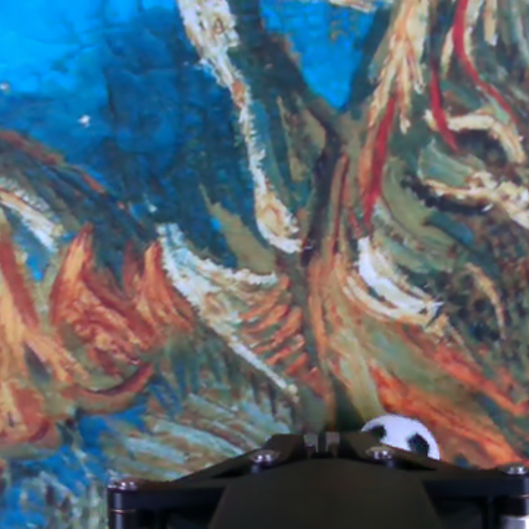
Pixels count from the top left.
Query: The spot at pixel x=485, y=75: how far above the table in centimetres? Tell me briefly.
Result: Relative to the table, the height of the spot at pixel x=485, y=75 is 0.0 cm.
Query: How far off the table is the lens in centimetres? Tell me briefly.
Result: The lens's height over the table is 27.8 cm.
